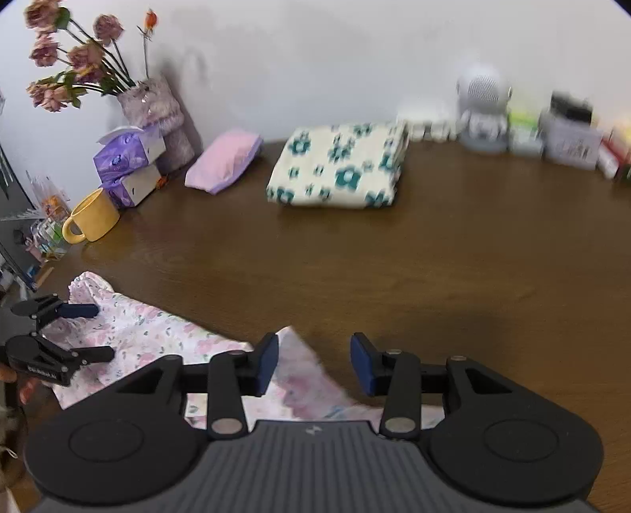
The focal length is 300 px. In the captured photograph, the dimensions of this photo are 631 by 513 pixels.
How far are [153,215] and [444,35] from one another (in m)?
0.595

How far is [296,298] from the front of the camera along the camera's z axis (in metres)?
0.263

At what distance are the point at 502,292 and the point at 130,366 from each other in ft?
1.122

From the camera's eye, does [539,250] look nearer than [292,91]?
Yes

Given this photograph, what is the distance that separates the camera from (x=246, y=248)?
1.101 ft

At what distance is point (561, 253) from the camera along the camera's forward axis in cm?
21.8

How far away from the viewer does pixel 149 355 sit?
233 mm

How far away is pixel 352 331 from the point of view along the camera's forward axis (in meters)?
0.225

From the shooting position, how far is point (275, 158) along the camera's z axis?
51.2cm

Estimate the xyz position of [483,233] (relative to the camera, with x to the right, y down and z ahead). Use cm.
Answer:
(16.9, -2.4, 26.4)

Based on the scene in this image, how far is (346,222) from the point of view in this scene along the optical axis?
326 millimetres

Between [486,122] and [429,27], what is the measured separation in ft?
0.594

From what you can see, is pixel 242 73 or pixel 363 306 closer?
pixel 363 306

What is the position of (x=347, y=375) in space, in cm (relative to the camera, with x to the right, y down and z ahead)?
(2.3, 8.4, 19.7)

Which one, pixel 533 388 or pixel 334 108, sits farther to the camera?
pixel 334 108

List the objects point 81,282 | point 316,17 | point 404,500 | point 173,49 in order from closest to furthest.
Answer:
point 404,500 → point 81,282 → point 316,17 → point 173,49

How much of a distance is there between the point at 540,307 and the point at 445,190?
18.7cm

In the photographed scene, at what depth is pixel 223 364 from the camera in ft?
0.272

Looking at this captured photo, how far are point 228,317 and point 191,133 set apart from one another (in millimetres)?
607

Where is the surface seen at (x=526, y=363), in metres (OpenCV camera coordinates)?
(0.152, 0.075, 0.163)

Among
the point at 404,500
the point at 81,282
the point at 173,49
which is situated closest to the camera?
the point at 404,500

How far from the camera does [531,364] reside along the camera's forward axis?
0.160 m

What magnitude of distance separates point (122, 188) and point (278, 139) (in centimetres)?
35.5
